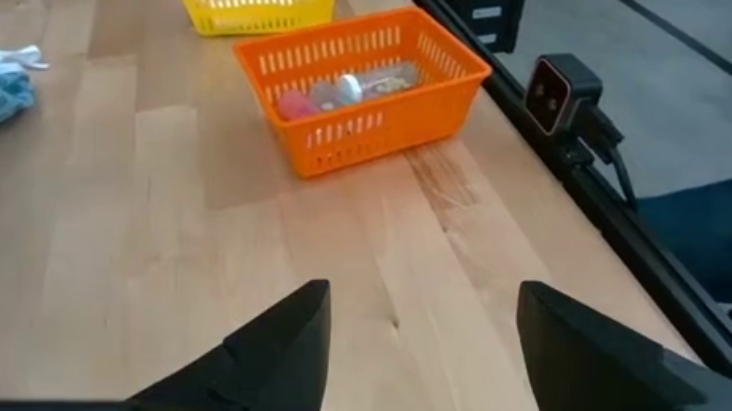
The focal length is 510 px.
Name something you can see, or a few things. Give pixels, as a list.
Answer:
- orange mesh tray [361, 82]

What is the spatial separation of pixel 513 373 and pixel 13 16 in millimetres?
644

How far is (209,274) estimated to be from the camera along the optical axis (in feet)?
1.066

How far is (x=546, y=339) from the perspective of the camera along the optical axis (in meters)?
0.091

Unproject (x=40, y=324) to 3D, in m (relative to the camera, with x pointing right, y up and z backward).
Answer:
(-0.185, -0.068, -0.289)

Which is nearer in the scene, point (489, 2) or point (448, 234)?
point (448, 234)

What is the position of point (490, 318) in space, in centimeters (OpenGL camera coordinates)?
(7.7, -7.0, -31.3)

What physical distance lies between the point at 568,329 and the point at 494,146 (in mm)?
339

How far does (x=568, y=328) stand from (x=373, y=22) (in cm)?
36.4

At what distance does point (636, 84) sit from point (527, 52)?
389 millimetres

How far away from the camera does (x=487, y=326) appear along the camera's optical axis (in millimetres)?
309

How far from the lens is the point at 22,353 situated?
275 mm

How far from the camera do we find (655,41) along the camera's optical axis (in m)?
1.997

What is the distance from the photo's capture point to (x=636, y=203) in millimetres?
332

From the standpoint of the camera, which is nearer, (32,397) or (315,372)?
(315,372)

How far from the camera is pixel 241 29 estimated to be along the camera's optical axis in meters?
0.510

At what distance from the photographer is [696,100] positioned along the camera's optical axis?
5.530ft

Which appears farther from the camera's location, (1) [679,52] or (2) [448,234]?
(1) [679,52]
